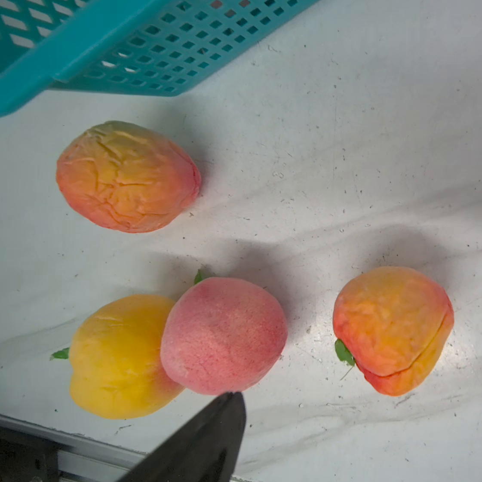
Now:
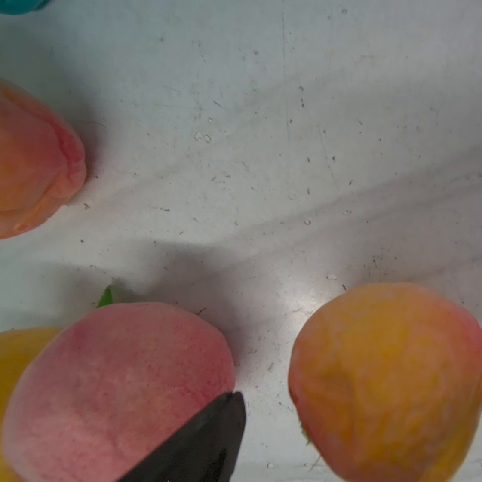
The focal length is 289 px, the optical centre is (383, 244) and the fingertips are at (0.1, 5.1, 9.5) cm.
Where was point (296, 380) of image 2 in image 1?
[341, 312]
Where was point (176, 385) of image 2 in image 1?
[261, 324]
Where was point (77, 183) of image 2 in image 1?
[193, 199]
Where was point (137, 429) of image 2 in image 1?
[241, 345]
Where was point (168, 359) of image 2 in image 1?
[256, 308]
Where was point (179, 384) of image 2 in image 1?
[262, 324]
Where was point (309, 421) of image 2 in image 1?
[347, 334]
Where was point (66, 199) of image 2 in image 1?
[184, 209]
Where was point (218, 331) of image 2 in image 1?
[277, 300]
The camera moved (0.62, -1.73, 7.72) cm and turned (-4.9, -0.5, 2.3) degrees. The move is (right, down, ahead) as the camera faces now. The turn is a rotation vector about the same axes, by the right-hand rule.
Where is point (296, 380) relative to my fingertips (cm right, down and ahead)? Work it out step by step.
Match in image 1: (341, 312)
Lens distortion: small
Corrected for the turn = (341, 312) rotated by (4.9, 0.5, -2.3) degrees = (346, 288)
Shift in y = 288 − 380 = -92 px
Pixels from centre = 288 − 244 = 44 px
Depth = (focal length × move down − pixels from centre × move ahead) ÷ shift = (289 × (-1.73) − 44 × 7.72) ÷ (-92) = (-499.97 − 339.68) ÷ (-92) = -839.65 ÷ (-92) = 9.1 cm
Right of the camera ≈ -2.7 cm
Down from the camera ≈ 4.0 cm
Offset = (right, down, depth) − fingertips = (-2.7, 4.0, 9.1) − (0.1, 5.1, 9.5) = (-2.8, -1.1, -0.4) cm
Between the fingers? maybe
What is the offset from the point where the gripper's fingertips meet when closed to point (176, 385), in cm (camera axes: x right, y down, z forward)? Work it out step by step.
Match in image 1: (261, 324)
Lens distortion: small
Corrected for the turn = (261, 324) rotated by (4.9, 0.5, -2.3) degrees = (269, 302)
Shift in x = 269 − 176 = 93 px
Pixels from centre = 269 − 383 = -114 px
Depth = (focal length × move right − pixels from centre × move ahead) ÷ shift = (289 × 0.62 − (-114) × 7.72) ÷ 93 = (179.18 − (-880.08)) ÷ 93 = 1059.26 ÷ 93 = 11.4 cm
Right of the camera ≈ -8.1 cm
Down from the camera ≈ 5.2 cm
Offset = (right, down, depth) − fingertips = (-8.1, 5.2, 11.4) − (0.1, 5.1, 9.5) = (-8.2, 0.1, 1.9) cm
Between the fingers? no
